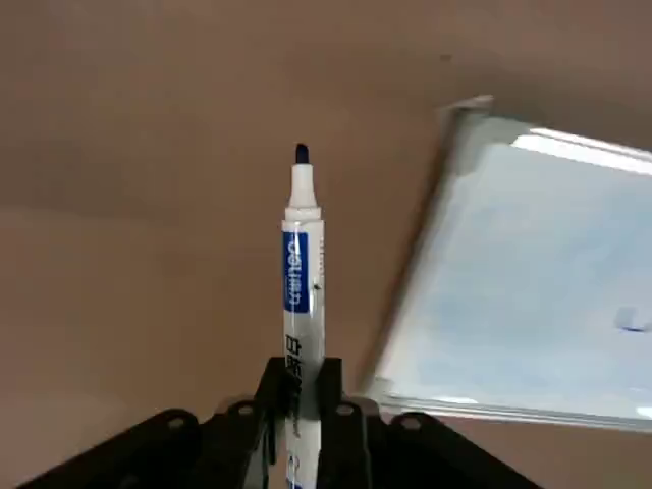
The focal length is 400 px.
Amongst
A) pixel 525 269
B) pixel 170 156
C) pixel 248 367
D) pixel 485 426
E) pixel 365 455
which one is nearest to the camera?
pixel 365 455

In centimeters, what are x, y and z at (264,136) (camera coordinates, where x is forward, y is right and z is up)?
(27.8, -4.5, 8.0)

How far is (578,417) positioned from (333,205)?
38.0 centimetres

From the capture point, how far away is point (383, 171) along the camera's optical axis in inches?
11.62

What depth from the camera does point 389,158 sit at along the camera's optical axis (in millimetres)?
291

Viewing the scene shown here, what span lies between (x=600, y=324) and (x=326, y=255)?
273 mm

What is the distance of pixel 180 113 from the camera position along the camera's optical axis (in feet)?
0.88

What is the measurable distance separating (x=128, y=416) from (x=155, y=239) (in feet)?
0.70

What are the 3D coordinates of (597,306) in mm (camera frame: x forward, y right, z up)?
(362, 249, -52)

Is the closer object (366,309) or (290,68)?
(290,68)

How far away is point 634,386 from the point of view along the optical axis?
42.5cm

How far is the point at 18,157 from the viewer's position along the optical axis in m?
0.27

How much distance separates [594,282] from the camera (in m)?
0.35

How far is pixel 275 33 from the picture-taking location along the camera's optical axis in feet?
0.81

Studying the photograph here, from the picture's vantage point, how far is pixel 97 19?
0.24 metres

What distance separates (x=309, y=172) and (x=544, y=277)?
0.29 m

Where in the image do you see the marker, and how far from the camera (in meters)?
(302,274), 0.127 meters

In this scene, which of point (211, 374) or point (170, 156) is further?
point (211, 374)
